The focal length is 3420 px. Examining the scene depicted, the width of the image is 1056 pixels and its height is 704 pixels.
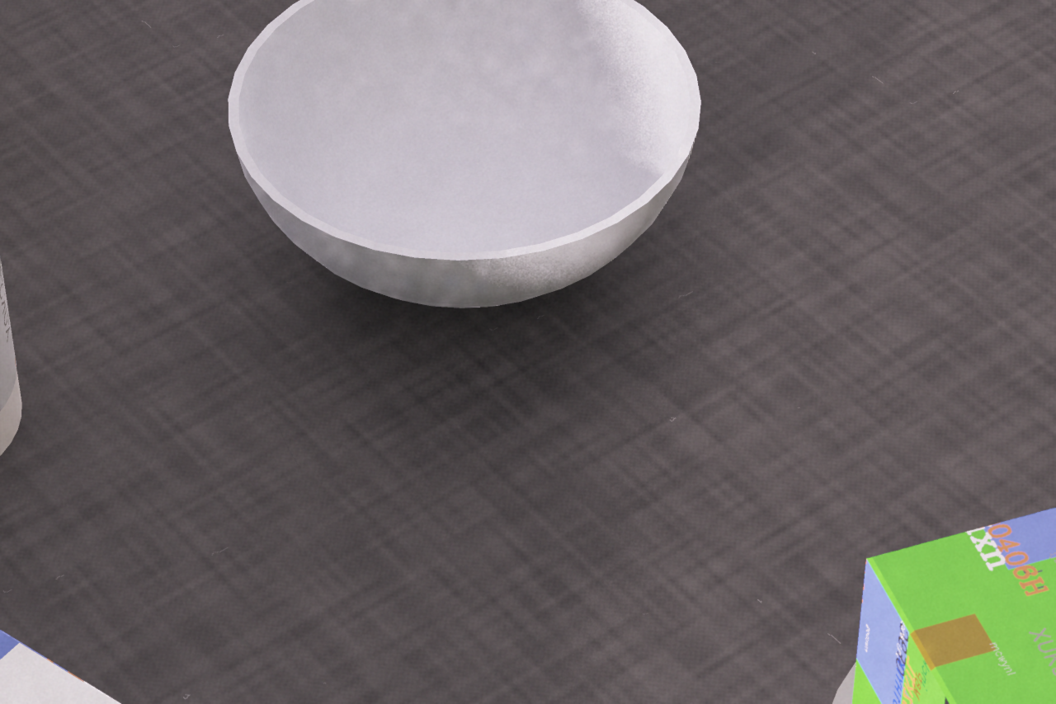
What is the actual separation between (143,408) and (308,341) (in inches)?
2.06

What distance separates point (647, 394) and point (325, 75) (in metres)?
0.147

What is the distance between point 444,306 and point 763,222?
0.108 meters

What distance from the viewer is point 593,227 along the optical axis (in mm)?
944

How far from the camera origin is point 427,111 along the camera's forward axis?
3.408ft

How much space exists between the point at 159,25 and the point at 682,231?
0.622 ft

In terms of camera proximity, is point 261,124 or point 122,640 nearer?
point 122,640

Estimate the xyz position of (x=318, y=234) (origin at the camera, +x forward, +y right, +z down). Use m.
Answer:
(0.946, -0.058, -0.032)

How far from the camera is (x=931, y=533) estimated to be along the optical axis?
926 mm

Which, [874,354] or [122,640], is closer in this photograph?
[122,640]

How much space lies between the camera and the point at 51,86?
106.2cm

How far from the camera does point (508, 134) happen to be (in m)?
1.037

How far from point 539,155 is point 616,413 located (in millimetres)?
107

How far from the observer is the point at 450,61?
1.040 m

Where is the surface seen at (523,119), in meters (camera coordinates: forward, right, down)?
(1.037, -0.001, -0.070)

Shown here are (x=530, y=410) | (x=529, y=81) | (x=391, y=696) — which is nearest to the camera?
(x=391, y=696)

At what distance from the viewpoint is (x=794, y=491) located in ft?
3.075

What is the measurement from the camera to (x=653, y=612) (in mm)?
906

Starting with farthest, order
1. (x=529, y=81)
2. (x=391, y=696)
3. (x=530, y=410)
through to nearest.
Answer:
(x=529, y=81) → (x=530, y=410) → (x=391, y=696)

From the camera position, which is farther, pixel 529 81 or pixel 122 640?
pixel 529 81

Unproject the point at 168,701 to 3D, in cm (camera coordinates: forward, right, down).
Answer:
(88.4, -9.3, 9.0)

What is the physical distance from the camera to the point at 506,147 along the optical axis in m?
1.034

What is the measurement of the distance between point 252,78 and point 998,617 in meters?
0.425
